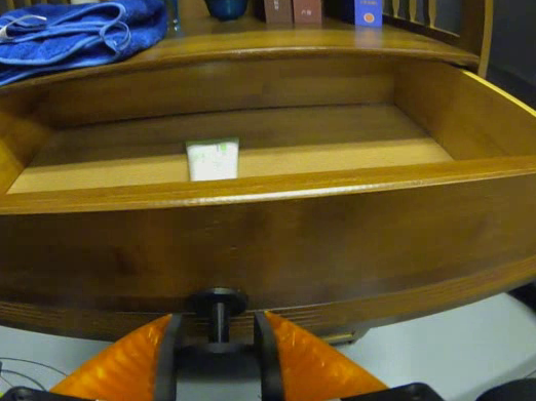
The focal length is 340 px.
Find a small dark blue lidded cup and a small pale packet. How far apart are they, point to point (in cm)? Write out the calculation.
Small dark blue lidded cup: at (225, 1), depth ≈ 40.9 cm
Small pale packet: at (213, 159), depth ≈ 30.4 cm
Offset in the image plane ≈ 27.1 cm
Depth offset = 40.9 − 30.4 = 10.5 cm
Straight-line distance = √(offset in the image plane² + depth offset²) = √(27.1² + 10.5²) = 29.1 cm
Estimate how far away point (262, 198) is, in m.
0.11
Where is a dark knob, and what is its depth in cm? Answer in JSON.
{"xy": [219, 307], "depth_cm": 13.3}
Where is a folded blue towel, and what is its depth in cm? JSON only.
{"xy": [70, 39], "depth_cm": 25.2}
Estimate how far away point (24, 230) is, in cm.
11.9
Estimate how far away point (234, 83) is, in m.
0.39
